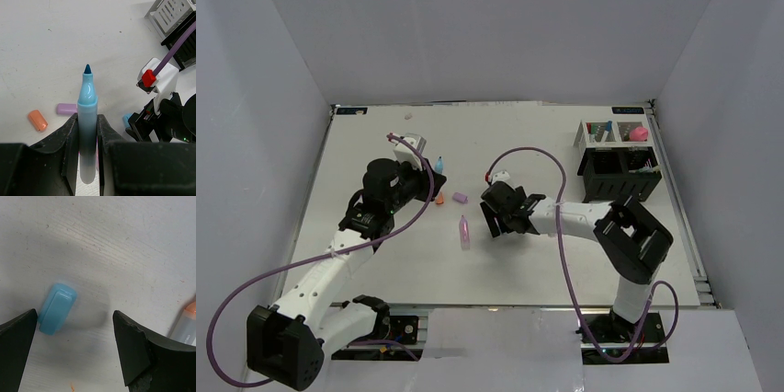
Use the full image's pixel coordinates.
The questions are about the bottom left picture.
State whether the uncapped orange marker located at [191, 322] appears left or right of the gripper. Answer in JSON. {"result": "right"}
